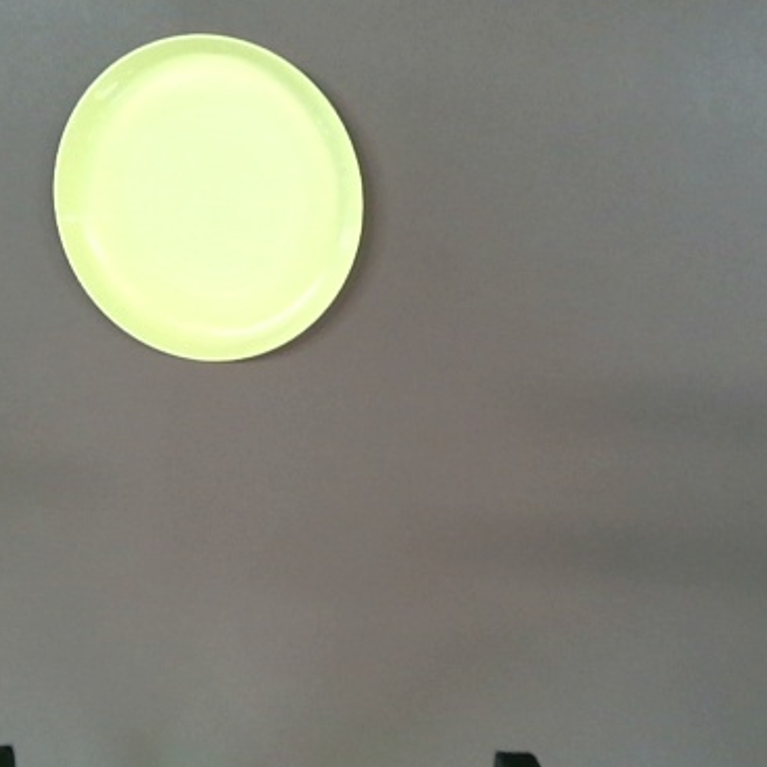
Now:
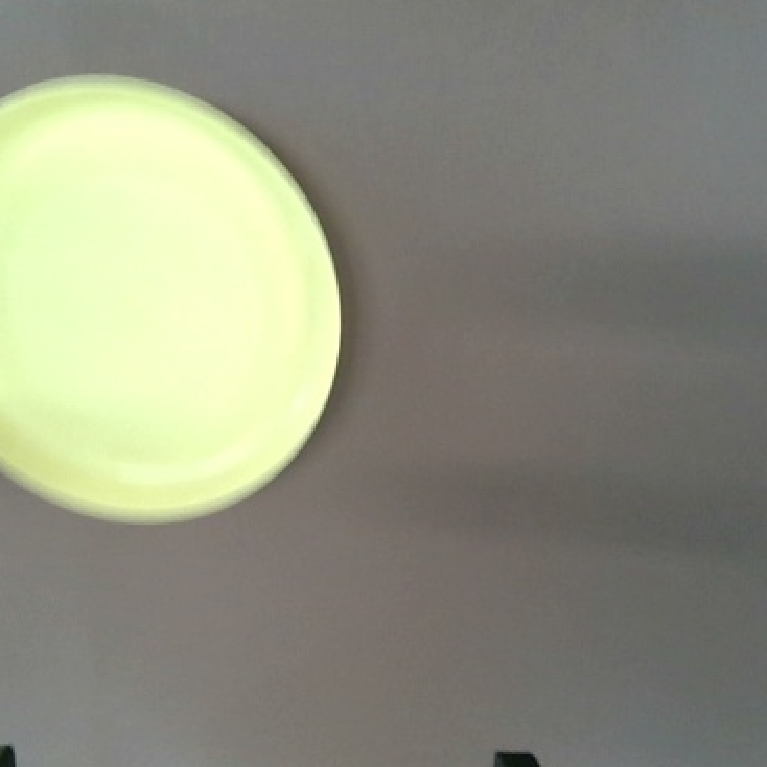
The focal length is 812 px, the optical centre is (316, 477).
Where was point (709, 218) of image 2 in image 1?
[621, 143]
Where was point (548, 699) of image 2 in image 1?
[517, 532]
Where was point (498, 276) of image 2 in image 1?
[475, 184]
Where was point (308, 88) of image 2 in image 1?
[344, 48]
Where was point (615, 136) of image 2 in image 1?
[554, 84]
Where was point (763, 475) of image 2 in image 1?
[671, 339]
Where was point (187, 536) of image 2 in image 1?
[240, 390]
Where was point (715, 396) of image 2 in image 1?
[632, 276]
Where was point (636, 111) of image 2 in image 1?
[568, 67]
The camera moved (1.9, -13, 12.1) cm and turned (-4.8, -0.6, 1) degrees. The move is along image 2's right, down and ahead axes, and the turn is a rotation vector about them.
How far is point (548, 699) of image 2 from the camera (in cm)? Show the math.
Same point in image 1: (517, 532)
Lens distortion: small
With the camera's turn undone = (517, 532) rotated by (4.8, 0.6, -1) degrees = (526, 460)
Shift in y = 460 - 699 = -239 px
Pixels from centre = 460 - 477 = -17 px
Depth = (focal length * move down - pixels from centre * move ahead) / shift = (812 * (-13) - (-17) * 12.1) / (-239) = (-10556 - (-205.7)) / (-239) = -10350.3 / (-239) = 43.3 cm
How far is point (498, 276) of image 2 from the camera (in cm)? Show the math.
Same point in image 1: (475, 184)
Lens distortion: small
With the camera's turn undone = (475, 184) rotated by (4.8, 0.6, -1) degrees = (484, 101)
Shift in y = 101 - 276 = -175 px
Pixels from centre = 101 - 477 = -376 px
Depth = (focal length * move down - pixels from centre * move ahead) / shift = (812 * (-13) - (-376) * 12.1) / (-175) = (-10556 - (-4549.6)) / (-175) = -6006.4 / (-175) = 34.3 cm
